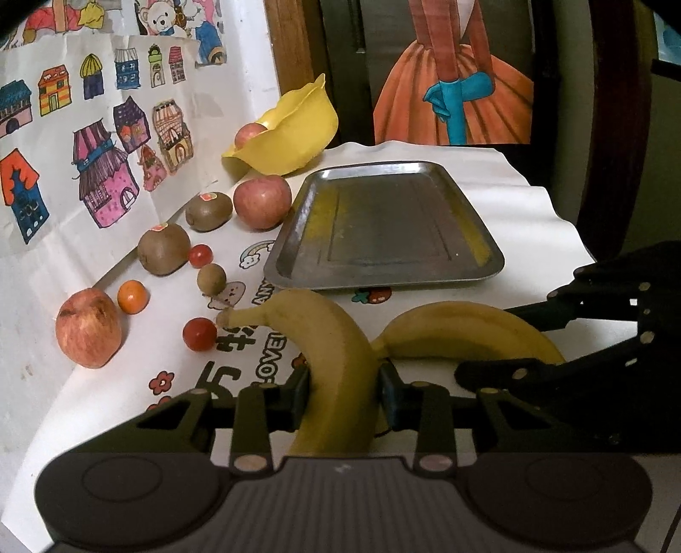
* **the spot at pixel (337, 120) depth estimate:** 18.6 inches
* **measured distance the spot at pixel (522, 207) to the spot at pixel (553, 219):** 1.7 inches
* **distance camera to the spot at pixel (261, 295):** 10.2 inches
* **closer one (the spot at pixel (121, 366), the spot at pixel (522, 207)):** the spot at pixel (121, 366)
* **Euclidean distance the spot at pixel (502, 494) to the spot at pixel (284, 323):** 5.9 inches
* **estimated depth of the spot at pixel (553, 219):** 12.2 inches
